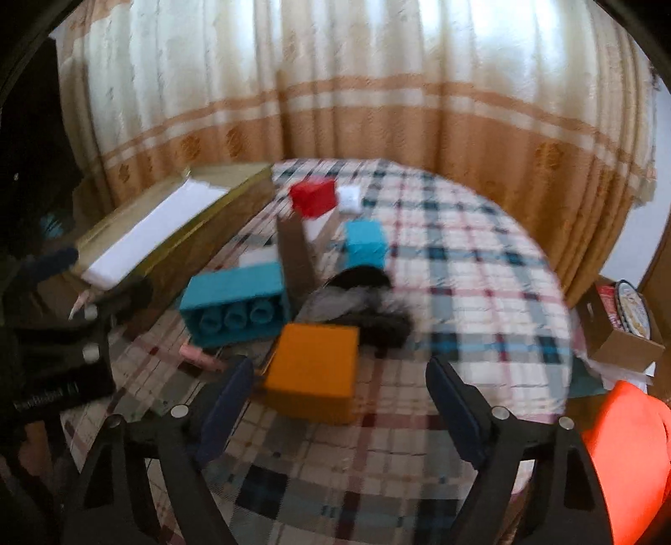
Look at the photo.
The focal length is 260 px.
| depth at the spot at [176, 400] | 132 mm |
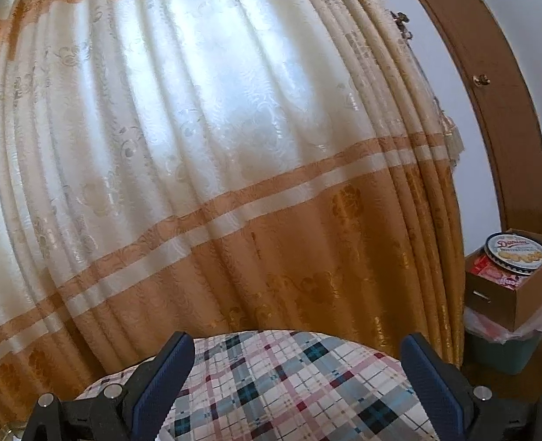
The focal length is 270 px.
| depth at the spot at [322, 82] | 521 mm |
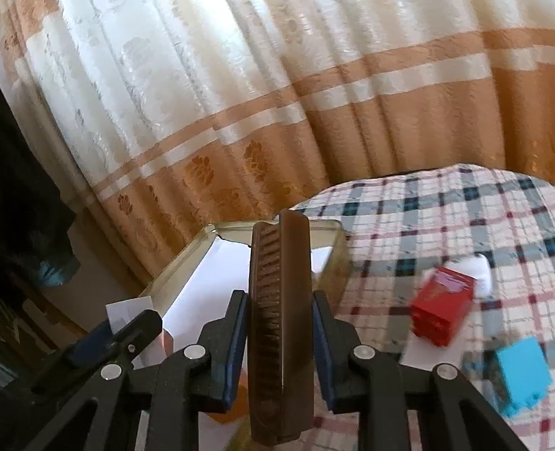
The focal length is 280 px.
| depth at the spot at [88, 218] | 1013 mm |
